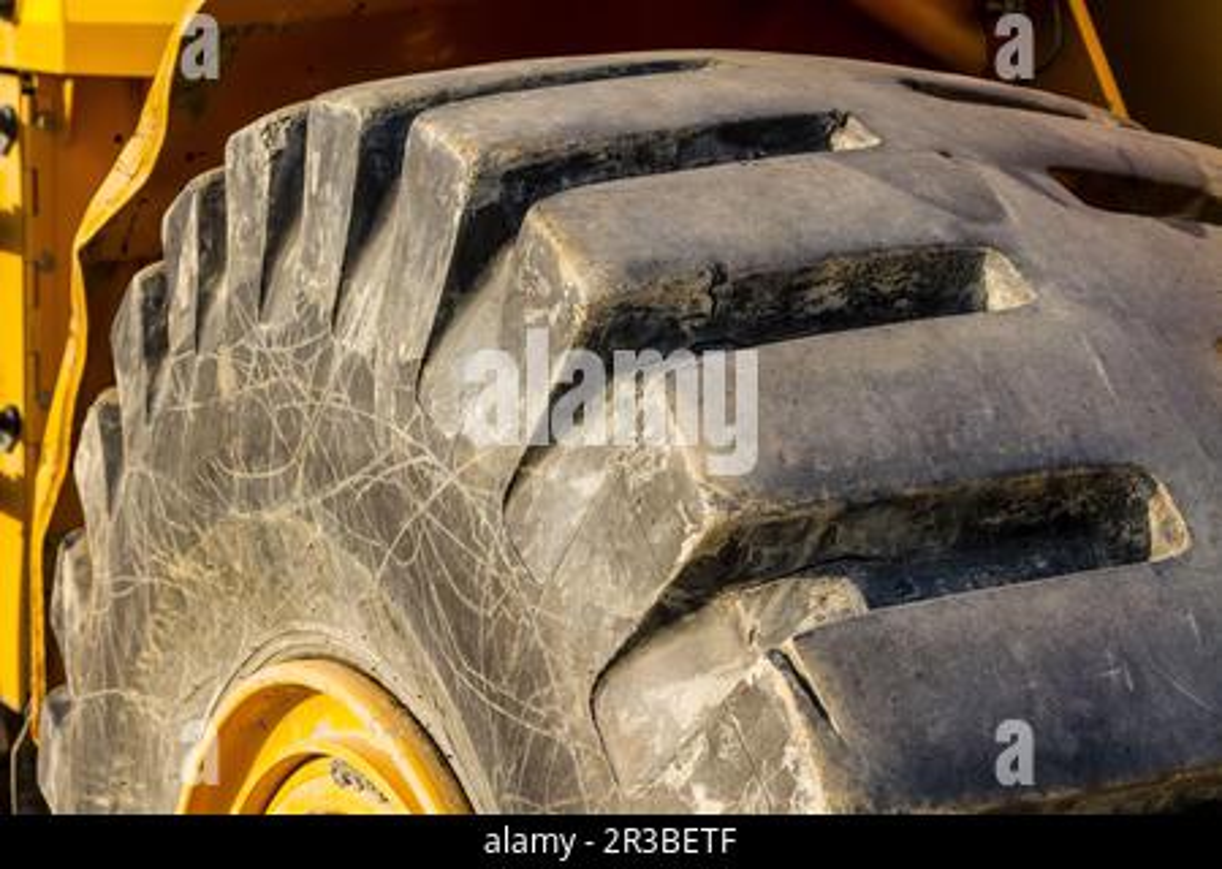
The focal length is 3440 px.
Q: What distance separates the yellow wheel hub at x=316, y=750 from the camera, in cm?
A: 418 centimeters
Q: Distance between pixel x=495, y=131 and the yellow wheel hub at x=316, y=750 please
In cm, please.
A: 83 centimeters
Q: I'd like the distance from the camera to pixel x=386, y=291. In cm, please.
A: 392 centimeters
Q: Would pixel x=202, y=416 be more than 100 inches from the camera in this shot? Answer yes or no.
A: Yes
